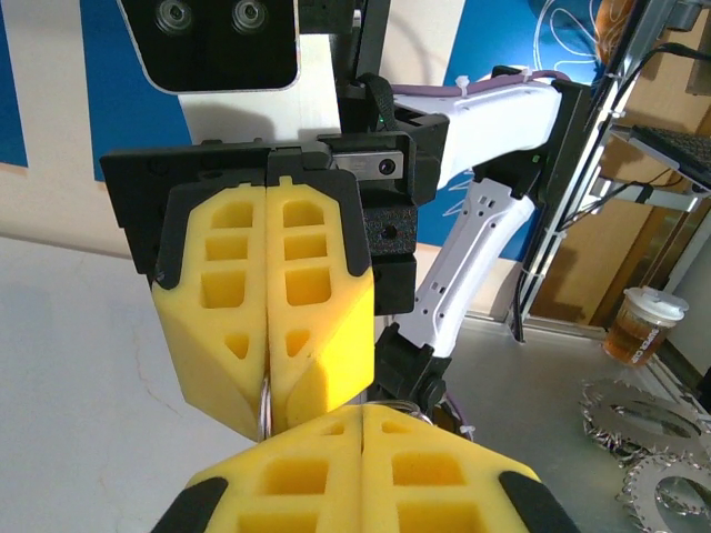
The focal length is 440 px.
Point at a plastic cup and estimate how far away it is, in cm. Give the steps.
Location: (650, 311)
Opposite edges: (630, 364), (659, 291)
Span in pixels = √((659 − 630)² + (364 − 291)²) = 79 px
Actual span ≈ 14.2 cm
Distance = focal length × actual span / span in pixels = 440 × 14.2 / 79 = 79.1 cm
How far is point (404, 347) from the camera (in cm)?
47.7
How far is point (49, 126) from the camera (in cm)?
70.5
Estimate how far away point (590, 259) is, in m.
1.01
